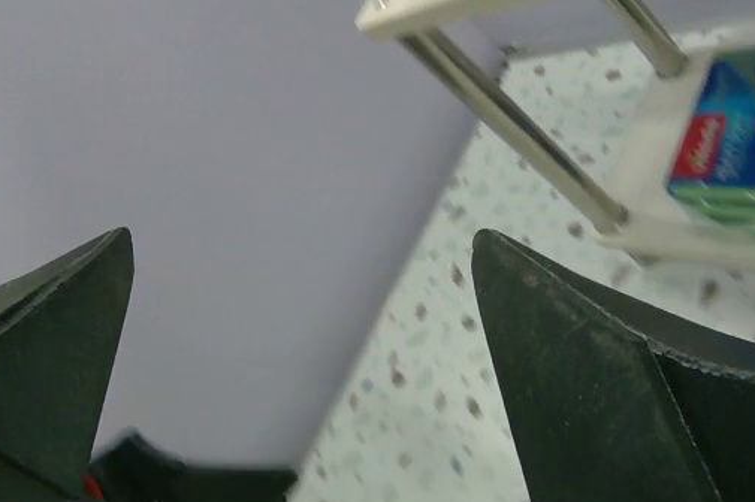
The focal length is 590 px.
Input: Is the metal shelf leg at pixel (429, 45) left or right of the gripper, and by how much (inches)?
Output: right by 3.2
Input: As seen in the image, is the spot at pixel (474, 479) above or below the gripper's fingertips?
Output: below
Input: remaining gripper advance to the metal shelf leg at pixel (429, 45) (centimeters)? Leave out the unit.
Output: 22.6
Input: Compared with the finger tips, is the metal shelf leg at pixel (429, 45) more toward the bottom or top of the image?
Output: top
